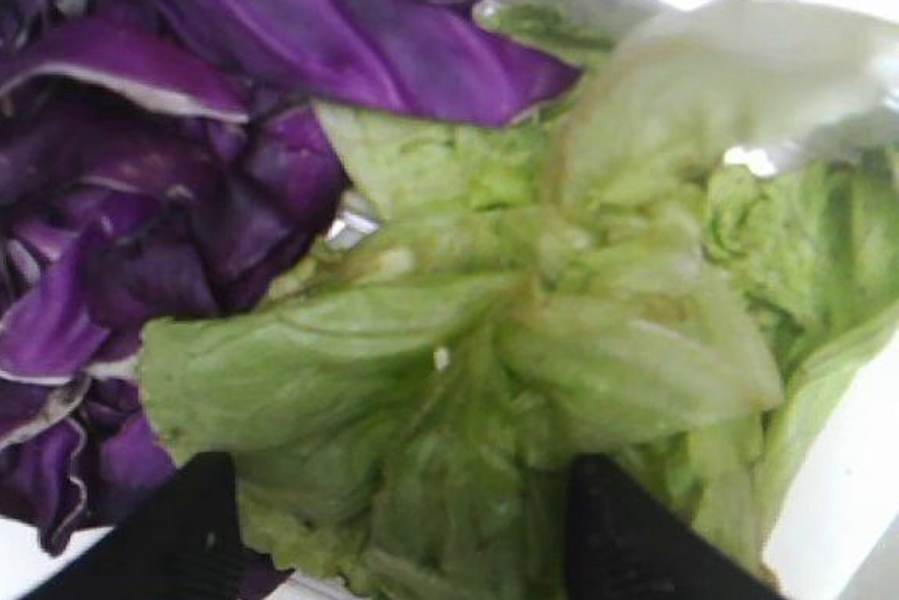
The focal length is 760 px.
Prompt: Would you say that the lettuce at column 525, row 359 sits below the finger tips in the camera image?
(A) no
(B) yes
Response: (A)

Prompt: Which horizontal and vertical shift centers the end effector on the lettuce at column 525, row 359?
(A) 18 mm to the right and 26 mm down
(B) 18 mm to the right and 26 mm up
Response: (B)

